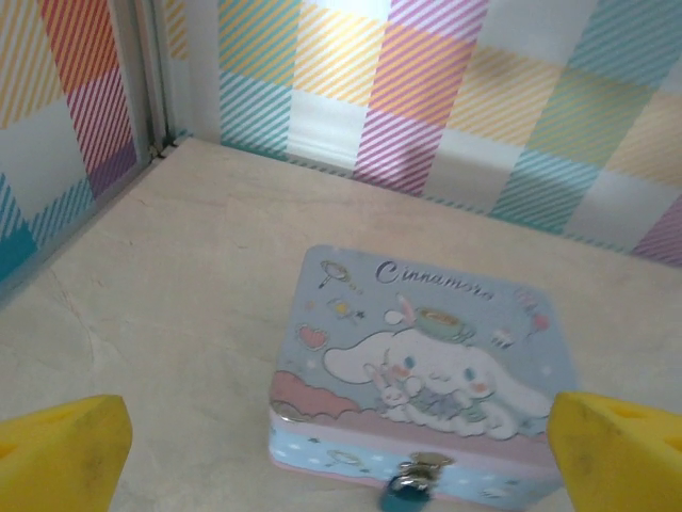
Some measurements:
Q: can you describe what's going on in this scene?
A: a light blue and pink tin box with a white cartoon character on its lid sits on a pale surface, with a small teal padlock on its front clasp. behind it and to the left are panels with a colorful striped check pattern. two yellow gripper fingers show at the bottom left and right edges.
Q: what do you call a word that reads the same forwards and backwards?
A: it's called a palindrome, like "level".
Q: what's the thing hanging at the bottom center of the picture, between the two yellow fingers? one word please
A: padlock
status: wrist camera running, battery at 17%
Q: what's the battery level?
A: it's at 17%
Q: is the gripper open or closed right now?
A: it's open
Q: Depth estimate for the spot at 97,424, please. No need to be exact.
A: 0.08 metres, roughly.
